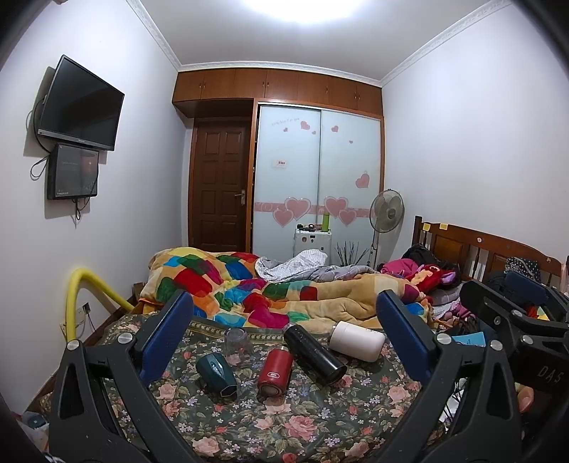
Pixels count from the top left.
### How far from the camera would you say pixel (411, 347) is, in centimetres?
~7.4 cm

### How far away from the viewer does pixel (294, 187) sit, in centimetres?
~231.6 cm

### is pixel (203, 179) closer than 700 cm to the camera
Yes

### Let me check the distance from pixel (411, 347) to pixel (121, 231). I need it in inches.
~74.4 in

